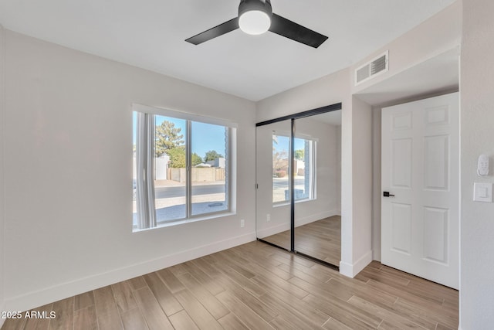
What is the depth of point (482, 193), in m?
1.352
